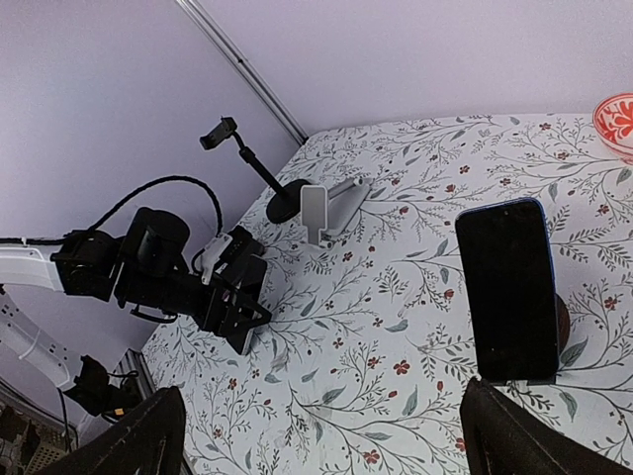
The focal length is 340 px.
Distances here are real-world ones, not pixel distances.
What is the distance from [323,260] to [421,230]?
6.17 inches

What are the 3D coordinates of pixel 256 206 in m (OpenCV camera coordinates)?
(-0.145, -0.070, 0.785)

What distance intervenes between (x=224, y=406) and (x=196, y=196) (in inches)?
20.63

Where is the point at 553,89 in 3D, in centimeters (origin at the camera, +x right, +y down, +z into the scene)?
(35.0, -21.8, 38.5)

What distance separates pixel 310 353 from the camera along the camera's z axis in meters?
0.40

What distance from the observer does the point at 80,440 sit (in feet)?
1.91

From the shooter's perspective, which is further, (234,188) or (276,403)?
(234,188)

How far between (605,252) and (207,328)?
1.538 feet

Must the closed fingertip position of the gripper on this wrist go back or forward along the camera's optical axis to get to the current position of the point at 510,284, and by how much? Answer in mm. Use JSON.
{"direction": "forward", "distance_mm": 128}

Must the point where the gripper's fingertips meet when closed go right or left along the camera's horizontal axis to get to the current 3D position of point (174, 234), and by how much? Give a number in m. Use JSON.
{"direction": "left", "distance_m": 0.165}

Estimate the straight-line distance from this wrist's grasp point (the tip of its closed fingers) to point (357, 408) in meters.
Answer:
0.26

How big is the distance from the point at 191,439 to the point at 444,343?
0.38 metres

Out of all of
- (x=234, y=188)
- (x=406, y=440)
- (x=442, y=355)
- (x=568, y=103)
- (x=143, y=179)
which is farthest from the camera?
(x=234, y=188)

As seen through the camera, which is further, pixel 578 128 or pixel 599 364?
pixel 578 128

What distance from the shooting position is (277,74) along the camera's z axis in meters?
0.77

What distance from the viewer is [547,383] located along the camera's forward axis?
220mm

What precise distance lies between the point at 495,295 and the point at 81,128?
80.1 centimetres

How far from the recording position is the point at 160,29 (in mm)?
652

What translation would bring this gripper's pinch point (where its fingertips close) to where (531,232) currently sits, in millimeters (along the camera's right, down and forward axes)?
(150, -55, 113)

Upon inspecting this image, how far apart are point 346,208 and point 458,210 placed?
7.84 inches

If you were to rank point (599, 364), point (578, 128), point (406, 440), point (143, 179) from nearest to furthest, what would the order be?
point (599, 364)
point (406, 440)
point (578, 128)
point (143, 179)

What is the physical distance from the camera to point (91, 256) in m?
0.33

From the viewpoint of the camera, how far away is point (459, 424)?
246 mm

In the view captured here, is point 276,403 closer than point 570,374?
No

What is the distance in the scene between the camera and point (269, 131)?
0.89m

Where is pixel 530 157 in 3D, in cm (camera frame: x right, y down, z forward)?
(28.6, -10.5, 38.4)

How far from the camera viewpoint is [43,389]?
1.894 feet
